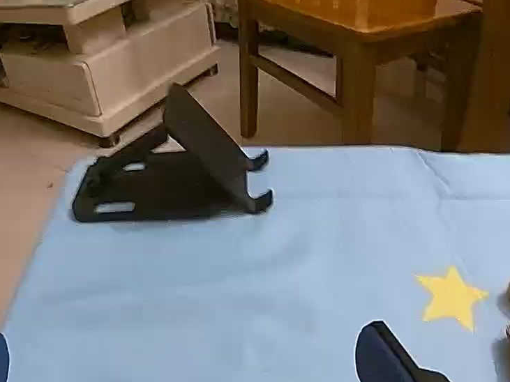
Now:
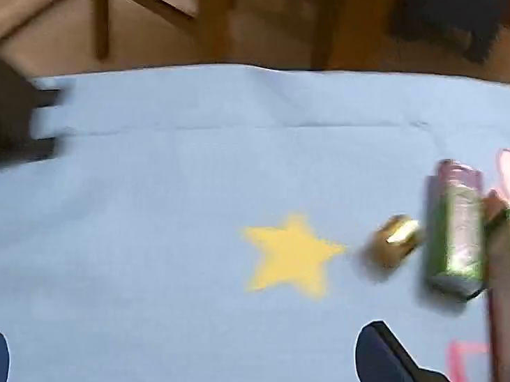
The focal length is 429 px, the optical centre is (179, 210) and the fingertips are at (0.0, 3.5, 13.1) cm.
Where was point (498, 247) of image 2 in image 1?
out of view
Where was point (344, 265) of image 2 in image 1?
[489, 306]
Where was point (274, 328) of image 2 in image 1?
[437, 351]
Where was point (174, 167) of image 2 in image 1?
[359, 227]
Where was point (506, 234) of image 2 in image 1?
out of view
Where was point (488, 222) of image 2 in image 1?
out of view
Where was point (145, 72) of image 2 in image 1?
[327, 149]
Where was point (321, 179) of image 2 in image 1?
[471, 241]
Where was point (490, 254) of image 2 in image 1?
out of view
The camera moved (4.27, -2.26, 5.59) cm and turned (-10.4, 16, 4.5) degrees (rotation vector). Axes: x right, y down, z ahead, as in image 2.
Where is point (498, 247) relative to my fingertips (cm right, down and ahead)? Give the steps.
Same point in image 1: out of view, so can't triangulate
Estimated depth ~ 18.4 cm
Right of the camera ~ 17.2 cm
Down from the camera ~ 2.0 cm
Offset = (right, down, depth) - fingertips = (17.2, 2.0, 18.4) - (0.0, 3.5, 13.1) = (17.2, -1.5, 5.3) cm
Between the fingers? no
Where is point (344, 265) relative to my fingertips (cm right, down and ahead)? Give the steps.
Same point in image 1: (489, 306)
Lens distortion: too large to triangulate
Estimated depth ~ 19.5 cm
Right of the camera ~ 8.0 cm
Down from the camera ~ 2.7 cm
Offset = (right, down, depth) - fingertips = (8.0, 2.7, 19.5) - (0.0, 3.5, 13.1) = (8.0, -0.8, 6.4) cm
Between the fingers? no
